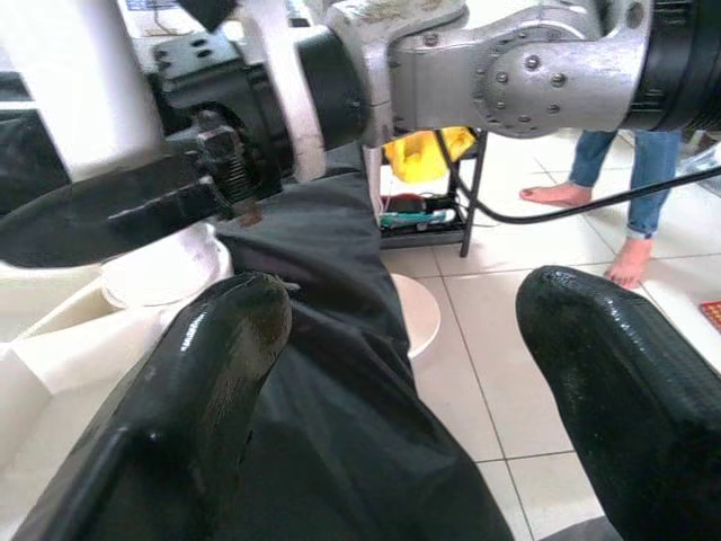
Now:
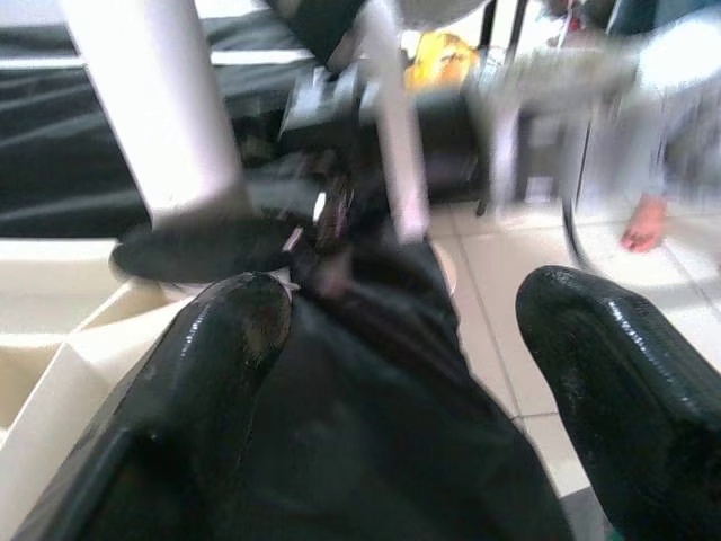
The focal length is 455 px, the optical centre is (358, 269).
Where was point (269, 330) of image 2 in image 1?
on the gripper
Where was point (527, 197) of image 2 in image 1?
moved
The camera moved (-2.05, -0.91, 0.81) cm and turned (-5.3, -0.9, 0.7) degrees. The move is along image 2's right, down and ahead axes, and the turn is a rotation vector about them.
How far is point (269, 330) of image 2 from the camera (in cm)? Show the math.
Match in image 1: it moves with the camera, so can't triangulate
Depth by eye ≈ 8.7 cm
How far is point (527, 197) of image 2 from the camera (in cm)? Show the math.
Match in image 1: it moved, so can't triangulate
Depth by eye ≈ 16.4 cm
